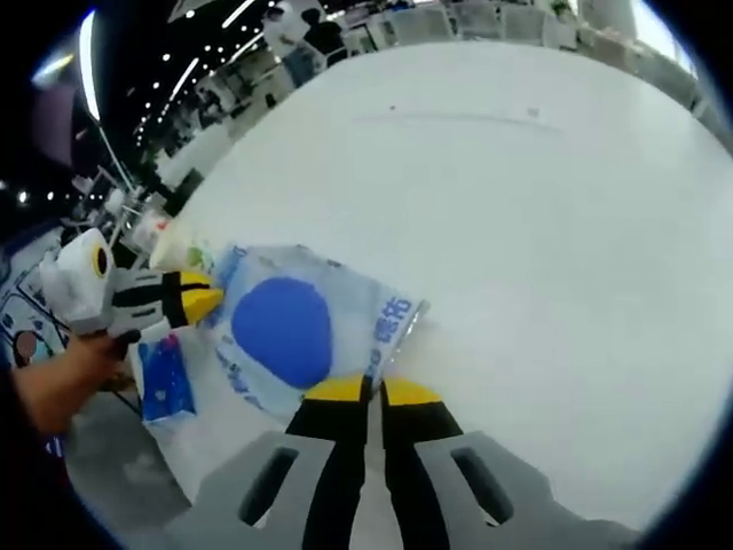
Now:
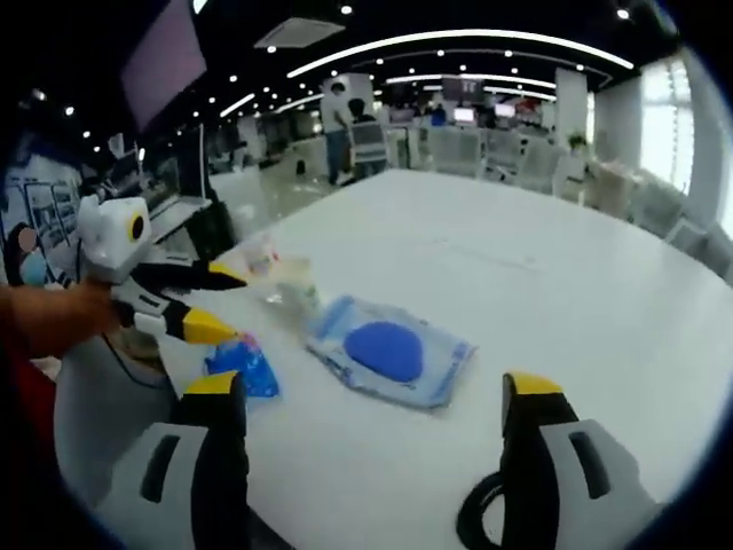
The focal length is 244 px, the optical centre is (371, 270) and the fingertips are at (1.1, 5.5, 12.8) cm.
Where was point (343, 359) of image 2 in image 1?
[231, 351]
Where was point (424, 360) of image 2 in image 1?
[333, 342]
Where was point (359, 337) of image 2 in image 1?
[246, 311]
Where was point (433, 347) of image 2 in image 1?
[347, 315]
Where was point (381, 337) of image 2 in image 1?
[271, 306]
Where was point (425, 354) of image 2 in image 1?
[334, 331]
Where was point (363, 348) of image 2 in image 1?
[250, 330]
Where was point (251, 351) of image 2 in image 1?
[168, 352]
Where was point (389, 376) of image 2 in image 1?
[283, 377]
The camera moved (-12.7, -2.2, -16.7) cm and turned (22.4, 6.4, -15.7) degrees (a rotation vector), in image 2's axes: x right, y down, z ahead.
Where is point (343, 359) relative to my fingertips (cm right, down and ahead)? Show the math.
Same point in image 1: (231, 351)
Lens distortion: too large to triangulate
Estimated depth ≈ 30.0 cm
Right of the camera ≈ -3.6 cm
Down from the camera ≈ 11.5 cm
Offset = (right, down, depth) − fingertips = (-3.6, 11.5, 30.0) − (1.1, 5.5, 12.8) = (-4.7, 6.0, 17.2) cm
Between the fingers? no
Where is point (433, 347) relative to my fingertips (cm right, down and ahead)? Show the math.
Same point in image 1: (347, 315)
Lens distortion: small
With the camera's turn undone = (347, 315) rotated by (-22.4, -6.4, 15.7) degrees = (284, 414)
Disparity in x = 284 − 433 = -149 px
Pixels from centre = 284 − 371 = -87 px
Depth = (focal length × move right − pixels from centre × move ahead) / disparity = (244 × (-12.7) − (-87) × (-16.7)) / (-149) = (-3098.8 − 1452.9) / (-149) = -4551.7 / (-149) = 30.5 cm
Right of the camera ≈ 8.3 cm
Down from the camera ≈ 10.3 cm
Offset = (right, down, depth) − fingertips = (8.3, 10.3, 30.5) − (1.1, 5.5, 12.8) = (7.2, 4.8, 17.7) cm
Between the fingers? no
